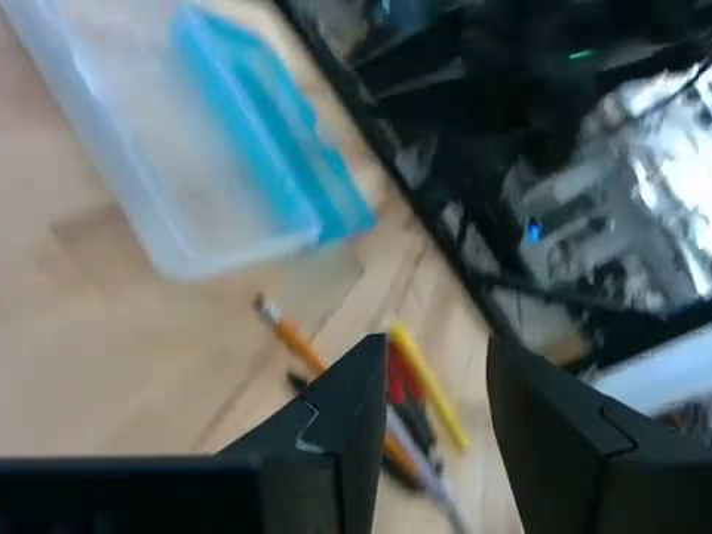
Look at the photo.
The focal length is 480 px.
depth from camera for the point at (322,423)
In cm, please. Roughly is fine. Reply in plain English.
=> The distance between the lens and the point at (322,423) is 7 centimetres.
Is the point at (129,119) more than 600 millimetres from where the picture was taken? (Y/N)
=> N.
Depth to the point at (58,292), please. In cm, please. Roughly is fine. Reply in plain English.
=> The camera sees the point at (58,292) at a depth of 19 centimetres.
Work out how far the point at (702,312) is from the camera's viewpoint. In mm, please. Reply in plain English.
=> The camera sees the point at (702,312) at a depth of 660 millimetres.
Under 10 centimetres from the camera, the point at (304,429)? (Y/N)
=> Y.
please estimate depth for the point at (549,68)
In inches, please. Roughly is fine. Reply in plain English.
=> Relative to the camera, the point at (549,68) sits at a depth of 11 inches.
